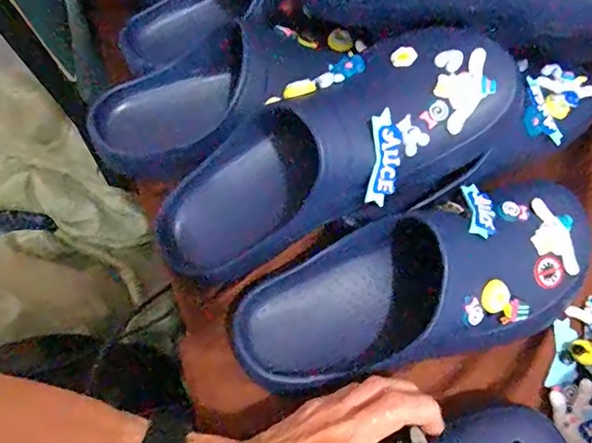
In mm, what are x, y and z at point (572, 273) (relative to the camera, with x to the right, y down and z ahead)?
(218, 41, 387)

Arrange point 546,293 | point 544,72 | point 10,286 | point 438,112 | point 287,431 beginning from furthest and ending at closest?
point 10,286 > point 544,72 > point 546,293 > point 438,112 > point 287,431

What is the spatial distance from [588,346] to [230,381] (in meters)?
0.29

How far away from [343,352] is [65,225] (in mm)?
722

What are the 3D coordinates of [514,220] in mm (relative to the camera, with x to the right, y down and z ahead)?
(174, -1, 393)

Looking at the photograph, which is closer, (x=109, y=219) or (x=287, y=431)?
(x=287, y=431)

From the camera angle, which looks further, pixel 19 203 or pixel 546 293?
pixel 19 203

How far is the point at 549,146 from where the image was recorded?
1.489ft

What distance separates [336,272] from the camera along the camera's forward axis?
412 millimetres

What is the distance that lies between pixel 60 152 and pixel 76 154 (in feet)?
0.10

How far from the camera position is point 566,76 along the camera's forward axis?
46.7cm

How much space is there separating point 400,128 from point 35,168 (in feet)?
2.65

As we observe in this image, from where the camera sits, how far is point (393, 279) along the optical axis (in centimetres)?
41.4

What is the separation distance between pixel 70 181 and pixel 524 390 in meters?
0.83

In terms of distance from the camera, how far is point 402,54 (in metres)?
0.37

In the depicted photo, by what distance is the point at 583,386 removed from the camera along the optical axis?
387mm

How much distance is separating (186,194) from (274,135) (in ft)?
0.30

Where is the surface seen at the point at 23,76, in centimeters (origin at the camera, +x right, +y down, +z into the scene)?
(-56.0, -30.0, 105.9)

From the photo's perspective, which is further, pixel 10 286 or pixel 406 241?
pixel 10 286

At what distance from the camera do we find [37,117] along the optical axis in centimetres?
106.8

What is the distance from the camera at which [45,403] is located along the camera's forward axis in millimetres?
298

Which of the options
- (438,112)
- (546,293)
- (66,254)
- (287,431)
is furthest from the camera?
(66,254)

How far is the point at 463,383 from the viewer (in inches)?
15.82
